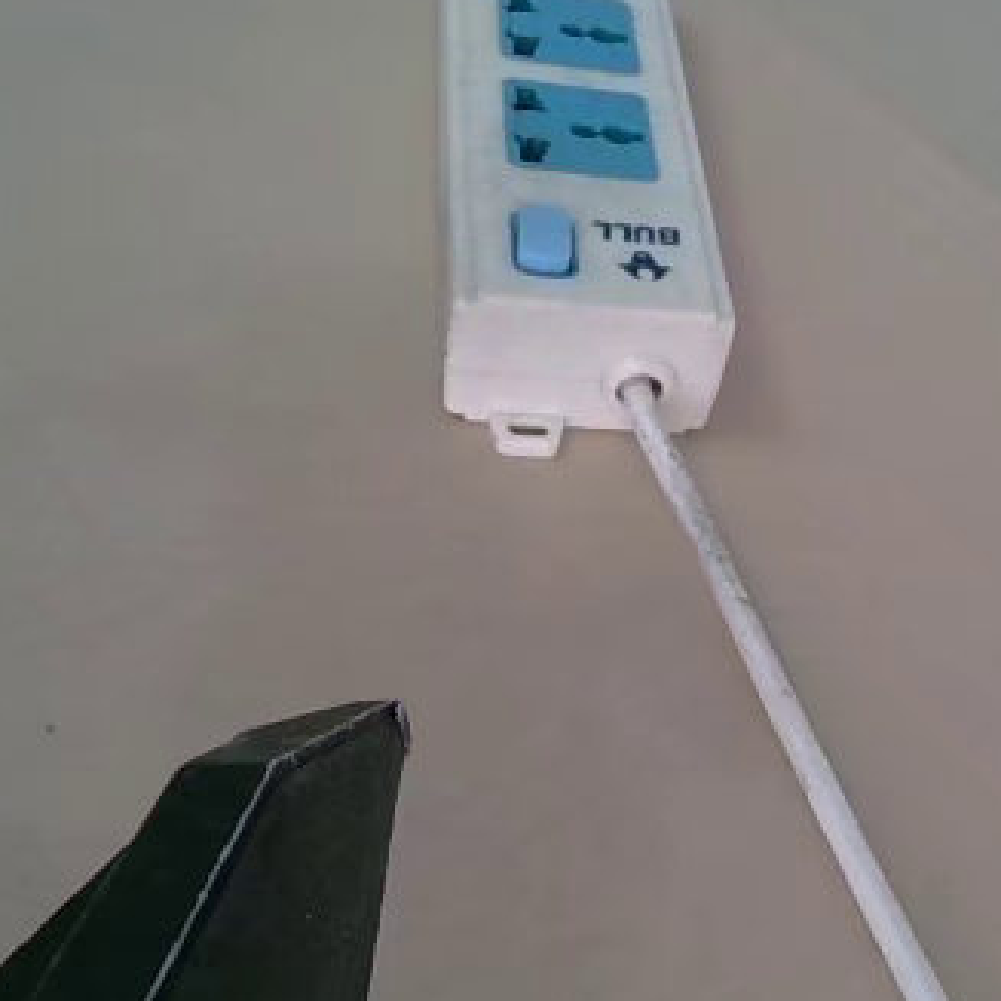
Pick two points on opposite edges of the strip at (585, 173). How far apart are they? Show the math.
Actual size ≈ 5.7 cm
Edges: (442, 175), (703, 172)
Apparent size = √((703 − 442)² + (175 − 172)²) = 261 px
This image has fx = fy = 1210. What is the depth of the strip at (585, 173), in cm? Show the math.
Depth = focal length × actual size / apparent size = 1210 × 5.7 / 261 = 26.4 cm
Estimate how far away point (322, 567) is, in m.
0.232
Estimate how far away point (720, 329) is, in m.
0.244
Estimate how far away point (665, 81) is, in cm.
28.5
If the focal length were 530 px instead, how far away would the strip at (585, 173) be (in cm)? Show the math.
Depth = focal length × actual size / apparent size = 530 × 5.7 / 261 = 11.6 cm
